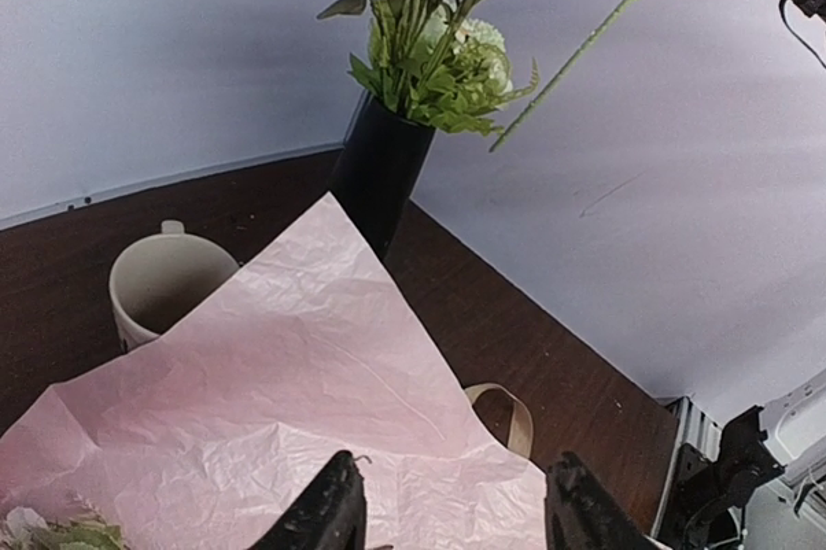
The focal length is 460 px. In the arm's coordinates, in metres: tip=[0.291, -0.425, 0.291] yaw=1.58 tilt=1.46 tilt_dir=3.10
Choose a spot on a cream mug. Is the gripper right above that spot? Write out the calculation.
Cream mug: at (165, 281)
Going straight down, the gripper lands: below the picture
Gap right in the picture ≈ -0.153 m
Gap up in the picture ≈ 0.172 m
Picture right, in the arm's axes = (cos(yaw), sin(yaw)) = (cos(1.58), sin(1.58)) = (-0.009, 1.000)
Picture up, in the arm's axes = (-sin(yaw), cos(yaw)) = (-1.000, -0.009)
Move = gap right × picture right + gap up × picture up = -0.153 × (-0.009, 1.000) + 0.172 × (-1.000, -0.009) = (-0.171, -0.155) m
New position = tip + move = (0.291, -0.425) + (-0.171, -0.155) = (0.120, -0.580) m
Distance to move = √((-0.171)² + (-0.155)²) = 0.231 m
Lined up (within 0.02 m)? 0.231 ≥ 0.02, so no
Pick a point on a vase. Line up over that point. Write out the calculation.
Vase: at (375, 173)
Going straight down, the gripper lands: below the picture
Gap right in the picture ≈ -0.036 m
Gap up in the picture ≈ 0.359 m
Picture right, in the arm's axes = (cos(yaw), sin(yaw)) = (cos(1.58), sin(1.58)) = (-0.009, 1.000)
Picture up, in the arm's axes = (-sin(yaw), cos(yaw)) = (-1.000, -0.009)
Move = gap right × picture right + gap up × picture up = -0.036 × (-0.009, 1.000) + 0.359 × (-1.000, -0.009) = (-0.359, -0.039) m
New position = tip + move = (0.291, -0.425) + (-0.359, -0.039) = (-0.068, -0.464) m
Distance to move = √((-0.359)² + (-0.039)²) = 0.361 m
Lined up before the move (within 0.02 m)? 0.361 ≥ 0.02, so no
